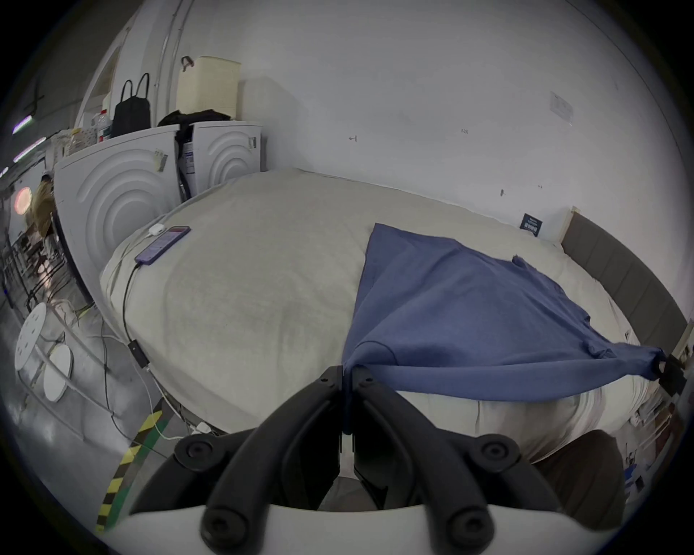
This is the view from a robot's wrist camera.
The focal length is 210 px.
<question>In this picture, how far from the camera is the spot at pixel column 520, row 353 (cm)? Digits only.</question>
<answer>22.9</answer>
<question>How far does the camera sit from the spot at pixel column 256, row 184 (cm)? Digits only.</question>
<answer>77.4</answer>
<question>i need the depth for the spot at pixel column 279, row 290
Answer in cm. Digits only.</question>
<answer>30.4</answer>
<question>Answer this for the image: the spot at pixel column 205, row 162 closer to the camera than the spot at pixel column 302, row 293? Answer yes or no.</question>
<answer>no</answer>
